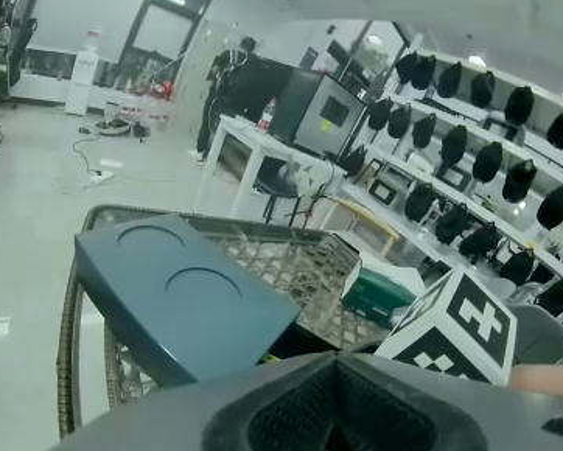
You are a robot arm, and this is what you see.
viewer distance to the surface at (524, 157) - 84.3 cm.
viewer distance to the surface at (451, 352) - 9.8 cm.
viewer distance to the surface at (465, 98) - 133.0 cm.
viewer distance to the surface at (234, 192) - 255.9 cm.
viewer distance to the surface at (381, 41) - 483.3 cm.
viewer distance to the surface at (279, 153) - 128.7 cm.
